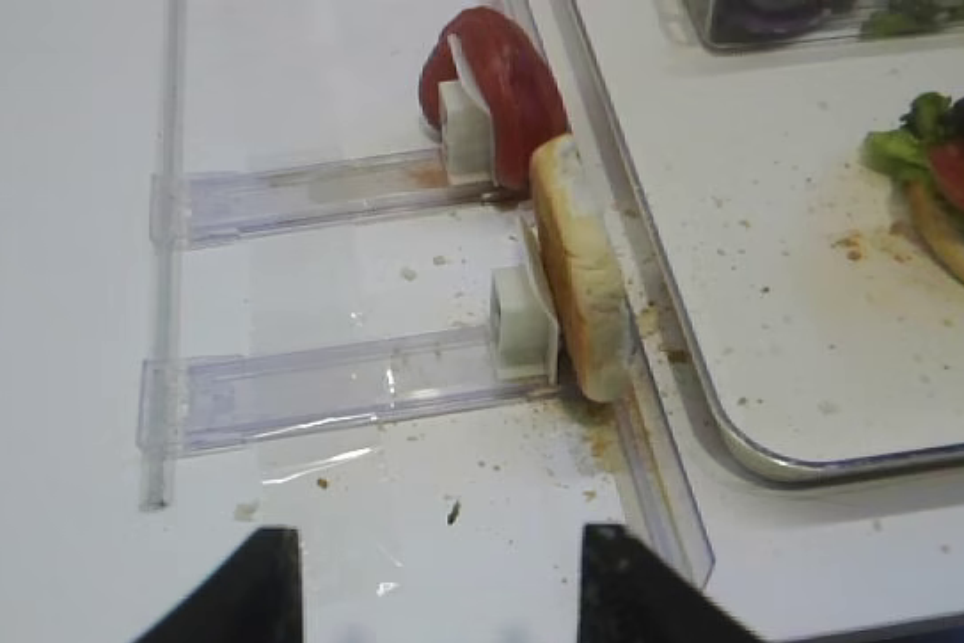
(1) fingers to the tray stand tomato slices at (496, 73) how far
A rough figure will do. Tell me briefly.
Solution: Right now, the tray stand tomato slices at (496, 73) is 27 centimeters from the gripper tips.
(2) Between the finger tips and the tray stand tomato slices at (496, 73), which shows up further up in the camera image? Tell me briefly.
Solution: The tray stand tomato slices at (496, 73) is further up in the camera image.
